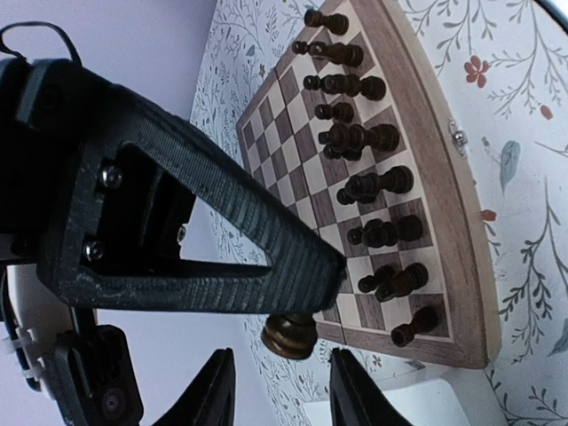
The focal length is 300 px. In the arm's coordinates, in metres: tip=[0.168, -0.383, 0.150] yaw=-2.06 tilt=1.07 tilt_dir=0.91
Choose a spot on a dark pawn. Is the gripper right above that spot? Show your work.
Dark pawn: at (424, 319)
Going straight down, the gripper lands at: (465, 270)
Gap right in the picture ≈ -0.015 m
Gap up in the picture ≈ -0.038 m
Picture right, in the arm's axes = (cos(yaw), sin(yaw)) = (cos(-2.06), sin(-2.06)) = (-0.470, -0.883)
Picture up, in the arm's axes = (-sin(yaw), cos(yaw)) = (0.883, -0.470)
Move = gap right * picture right + gap up * picture up = -0.015 * (-0.470, -0.883) + (-0.038) * (0.883, -0.470) = (-0.027, 0.031) m
Goal = tip + move = (0.168, -0.383) + (-0.027, 0.031) = (0.141, -0.352) m
Distance to move = sqrt((-0.027)^2 + 0.031^2) = 0.041 m
Lined up (within 0.02 m)? 0.041 >= 0.02, so no
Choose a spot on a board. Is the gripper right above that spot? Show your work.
Board: at (279, 128)
Going straight down, the gripper lands at: (465, 270)
Gap right in the picture ≈ -0.213 m
Gap up in the picture ≈ 0.069 m
Picture right, in the arm's axes = (cos(yaw), sin(yaw)) = (cos(-2.06), sin(-2.06)) = (-0.470, -0.883)
Picture up, in the arm's axes = (-sin(yaw), cos(yaw)) = (0.883, -0.470)
Move = gap right * picture right + gap up * picture up = -0.213 * (-0.470, -0.883) + 0.069 * (0.883, -0.470) = (0.161, 0.156) m
Goal = tip + move = (0.168, -0.383) + (0.161, 0.156) = (0.329, -0.227) m
Distance to move = sqrt(0.161^2 + 0.156^2) = 0.224 m
Lined up (within 0.02 m)? 0.224 >= 0.02, so no
